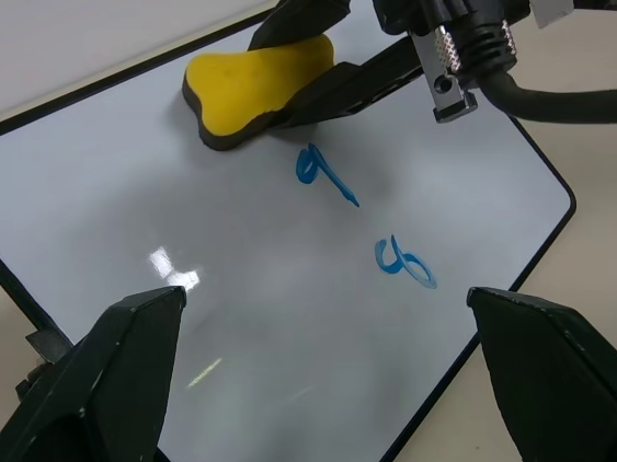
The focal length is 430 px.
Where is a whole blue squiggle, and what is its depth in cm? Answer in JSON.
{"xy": [309, 161], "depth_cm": 18.9}
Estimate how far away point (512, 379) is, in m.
0.086
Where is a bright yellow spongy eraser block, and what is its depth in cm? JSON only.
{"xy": [236, 92], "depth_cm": 17.2}
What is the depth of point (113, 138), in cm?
15.8
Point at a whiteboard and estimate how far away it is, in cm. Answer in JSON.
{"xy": [317, 342], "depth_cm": 16.7}
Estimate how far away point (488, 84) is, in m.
0.116
